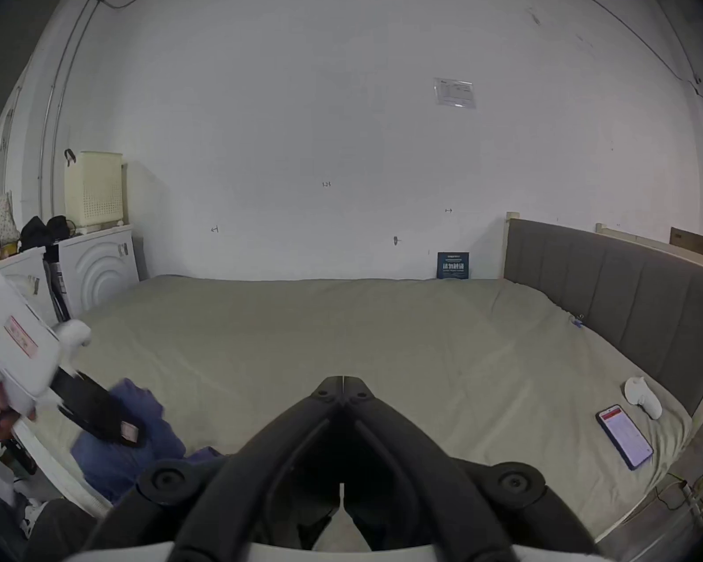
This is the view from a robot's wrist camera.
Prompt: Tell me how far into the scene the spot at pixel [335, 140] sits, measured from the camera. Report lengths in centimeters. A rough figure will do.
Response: Maybe 109 centimetres.

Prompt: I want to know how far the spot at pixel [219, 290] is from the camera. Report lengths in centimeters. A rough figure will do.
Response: It's 105 centimetres away.

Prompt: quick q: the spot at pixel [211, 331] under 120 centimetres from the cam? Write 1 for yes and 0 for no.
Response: 1

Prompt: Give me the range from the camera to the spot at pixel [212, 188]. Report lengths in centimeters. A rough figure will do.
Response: 117 centimetres or so.

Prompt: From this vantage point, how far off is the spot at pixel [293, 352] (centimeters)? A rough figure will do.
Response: Roughly 60 centimetres from the viewpoint.

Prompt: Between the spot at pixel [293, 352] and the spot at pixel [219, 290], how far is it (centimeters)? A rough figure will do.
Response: Roughly 66 centimetres.

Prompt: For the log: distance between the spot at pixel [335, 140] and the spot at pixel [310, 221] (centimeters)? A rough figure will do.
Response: That's roughly 42 centimetres.

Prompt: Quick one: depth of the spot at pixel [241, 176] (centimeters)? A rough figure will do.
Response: The depth is 115 centimetres.

